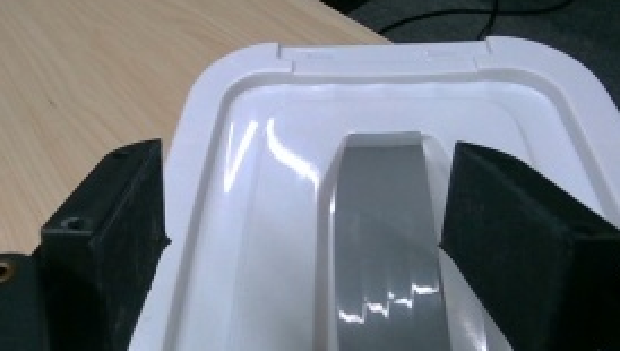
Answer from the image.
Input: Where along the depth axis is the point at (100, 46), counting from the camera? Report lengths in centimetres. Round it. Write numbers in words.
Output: forty-four centimetres
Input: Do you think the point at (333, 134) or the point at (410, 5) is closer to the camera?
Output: the point at (333, 134)
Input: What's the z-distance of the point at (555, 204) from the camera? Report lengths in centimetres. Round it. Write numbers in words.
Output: eight centimetres
